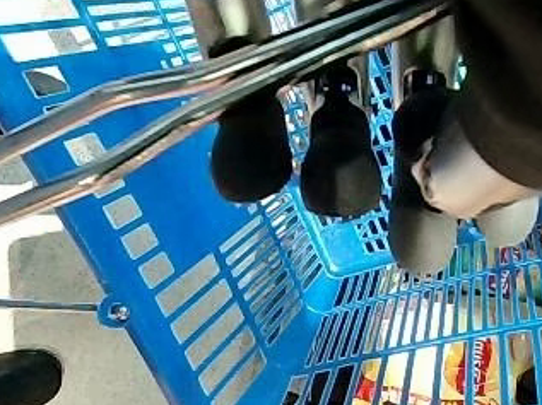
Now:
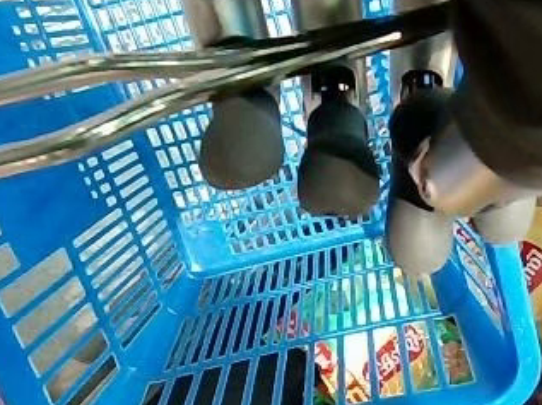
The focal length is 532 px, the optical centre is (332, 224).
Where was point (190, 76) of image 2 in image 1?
moved
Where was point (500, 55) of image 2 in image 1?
on the gripper
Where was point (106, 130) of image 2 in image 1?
moved
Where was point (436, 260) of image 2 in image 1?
moved
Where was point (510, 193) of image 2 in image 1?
on the gripper
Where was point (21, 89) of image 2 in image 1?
moved
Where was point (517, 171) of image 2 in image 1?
on the gripper
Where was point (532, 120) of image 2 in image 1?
on the gripper
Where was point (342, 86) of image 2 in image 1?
on the gripper
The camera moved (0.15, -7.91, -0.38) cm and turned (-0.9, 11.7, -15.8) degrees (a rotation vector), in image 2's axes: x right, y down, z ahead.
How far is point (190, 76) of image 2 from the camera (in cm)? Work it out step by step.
In image 1: it moved, so can't triangulate
Estimated depth ≈ 10.8 cm
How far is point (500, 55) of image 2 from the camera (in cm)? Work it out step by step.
In image 1: it moves with the camera, so can't triangulate
Estimated depth ≈ 6.8 cm
